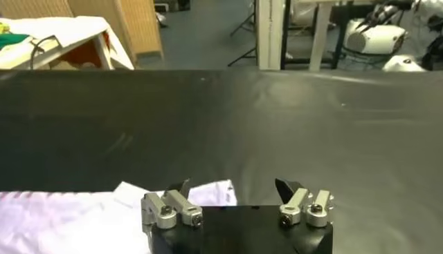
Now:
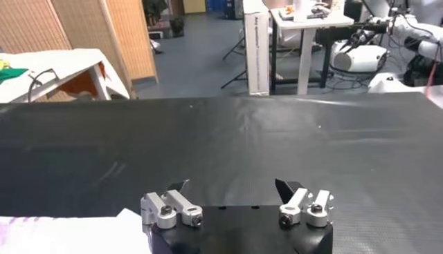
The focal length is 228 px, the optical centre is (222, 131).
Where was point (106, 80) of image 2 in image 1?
[110, 51]
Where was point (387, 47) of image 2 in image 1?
[405, 28]
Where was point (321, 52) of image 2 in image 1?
[334, 32]
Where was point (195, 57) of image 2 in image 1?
[202, 32]
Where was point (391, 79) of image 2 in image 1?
[408, 61]
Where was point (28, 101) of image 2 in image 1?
[31, 68]
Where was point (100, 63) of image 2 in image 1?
[104, 32]
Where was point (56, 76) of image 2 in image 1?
[59, 44]
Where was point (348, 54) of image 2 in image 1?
[363, 34]
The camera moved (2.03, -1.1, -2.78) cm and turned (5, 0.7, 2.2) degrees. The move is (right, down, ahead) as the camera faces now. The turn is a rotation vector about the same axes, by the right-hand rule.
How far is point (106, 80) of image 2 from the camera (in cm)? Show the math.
In image 1: (110, 51)
Lens distortion: small
With the camera's turn undone = (110, 51) rotated by (-5, -0.7, -2.2) degrees = (107, 77)
Parallax in y = 77 - 80 = -3 px, too small to triangulate
Depth by eye ≈ 123.4 cm
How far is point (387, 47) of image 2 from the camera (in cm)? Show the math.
In image 1: (405, 28)
Lens distortion: small
With the camera's turn undone = (405, 28) rotated by (-5, -0.7, -2.2) degrees = (391, 45)
Parallax in x = 391 - 387 = 4 px, too small to triangulate
Depth by eye ≈ 292.0 cm
